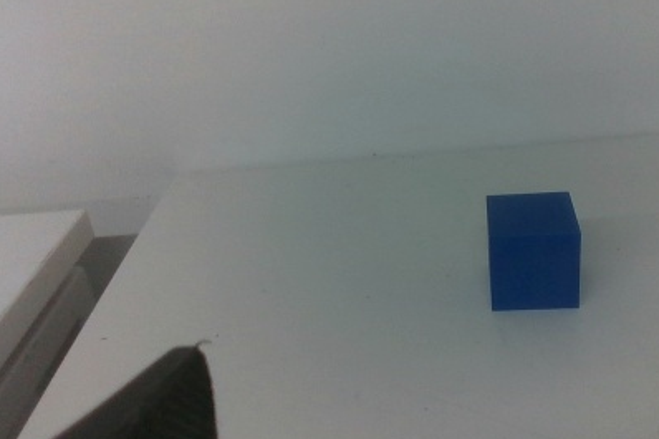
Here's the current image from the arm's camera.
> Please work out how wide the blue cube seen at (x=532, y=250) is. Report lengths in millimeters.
49 mm
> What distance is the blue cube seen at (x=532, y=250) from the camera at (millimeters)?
405 mm
